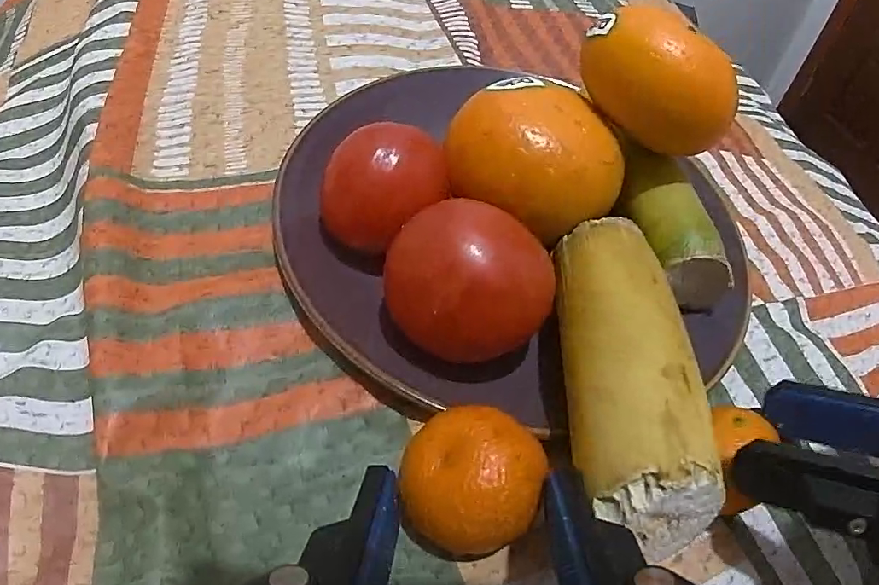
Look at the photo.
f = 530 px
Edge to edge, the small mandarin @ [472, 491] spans 36 mm.
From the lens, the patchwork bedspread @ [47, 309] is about 149 mm away.
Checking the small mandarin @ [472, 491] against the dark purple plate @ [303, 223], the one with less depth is the small mandarin.
